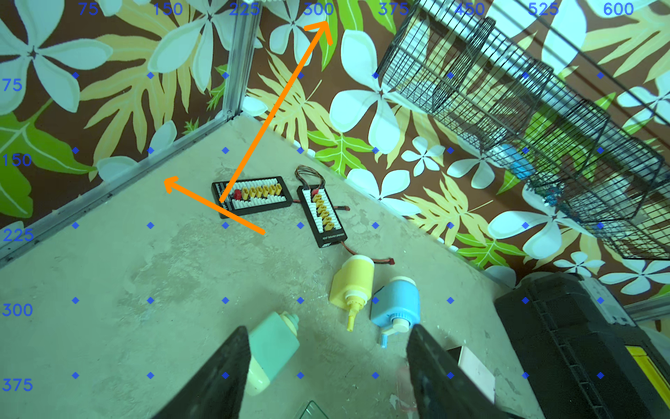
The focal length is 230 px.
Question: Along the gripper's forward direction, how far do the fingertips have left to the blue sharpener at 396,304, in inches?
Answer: 8.4

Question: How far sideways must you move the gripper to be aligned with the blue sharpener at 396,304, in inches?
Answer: 4.2 right

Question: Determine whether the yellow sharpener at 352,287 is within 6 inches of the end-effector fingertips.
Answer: no

